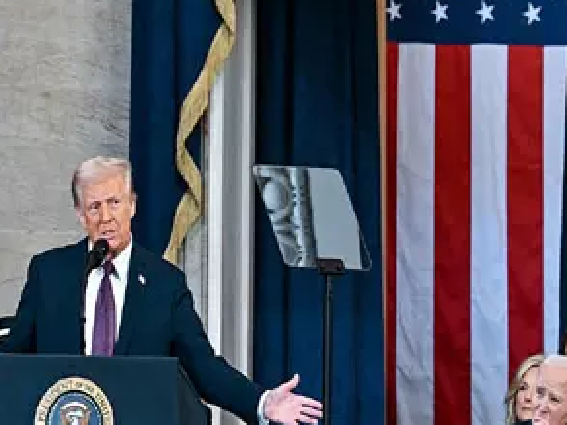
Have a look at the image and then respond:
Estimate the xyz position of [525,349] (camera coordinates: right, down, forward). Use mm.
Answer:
(1057, 601, 17646)

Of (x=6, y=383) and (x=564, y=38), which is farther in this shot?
(x=564, y=38)

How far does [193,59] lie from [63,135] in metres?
0.70

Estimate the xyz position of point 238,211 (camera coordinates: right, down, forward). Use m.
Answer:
(-0.18, 0.00, 16.36)

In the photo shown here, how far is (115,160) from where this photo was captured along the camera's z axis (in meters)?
9.85

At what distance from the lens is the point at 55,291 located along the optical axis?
10.0 m

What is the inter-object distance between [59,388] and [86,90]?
6978mm

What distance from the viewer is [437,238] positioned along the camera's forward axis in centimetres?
1773

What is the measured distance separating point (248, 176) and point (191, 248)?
2.78ft

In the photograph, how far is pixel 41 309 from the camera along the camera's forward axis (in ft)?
33.1

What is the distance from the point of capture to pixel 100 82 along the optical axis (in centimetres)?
1593

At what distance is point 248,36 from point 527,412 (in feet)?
12.2

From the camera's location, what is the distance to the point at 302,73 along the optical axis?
53.8ft

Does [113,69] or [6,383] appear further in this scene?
[113,69]

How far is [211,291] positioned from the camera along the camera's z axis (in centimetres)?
1569

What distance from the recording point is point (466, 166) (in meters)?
17.8

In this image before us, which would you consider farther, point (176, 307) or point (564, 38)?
point (564, 38)

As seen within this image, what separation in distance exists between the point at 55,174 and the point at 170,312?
5882 mm

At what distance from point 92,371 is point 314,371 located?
23.4 feet

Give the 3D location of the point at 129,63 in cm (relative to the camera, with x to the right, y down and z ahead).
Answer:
(-61, -59, 1591)

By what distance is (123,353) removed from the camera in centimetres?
998
